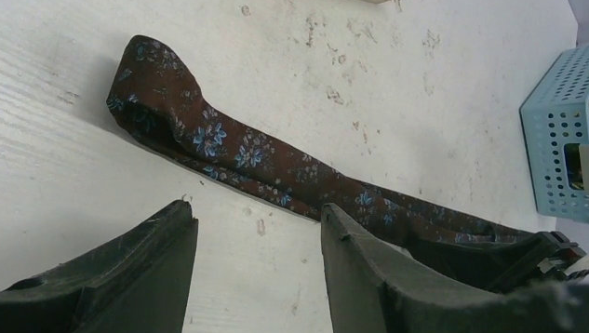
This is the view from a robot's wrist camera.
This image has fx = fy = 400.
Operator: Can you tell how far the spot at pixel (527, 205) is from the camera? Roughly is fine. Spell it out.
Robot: Sixty-five centimetres.
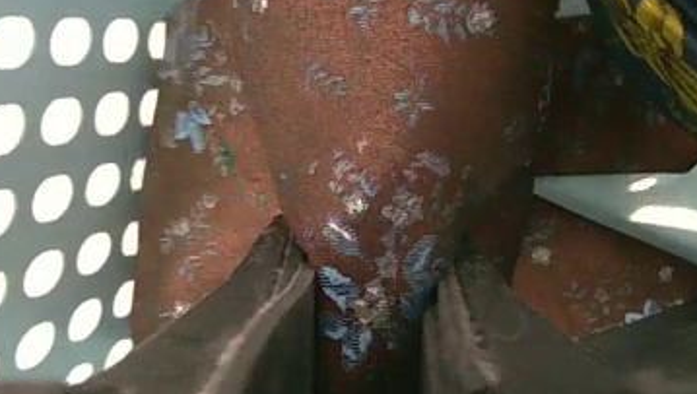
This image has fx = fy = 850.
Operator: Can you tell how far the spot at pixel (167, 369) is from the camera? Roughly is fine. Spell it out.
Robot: Eight centimetres.
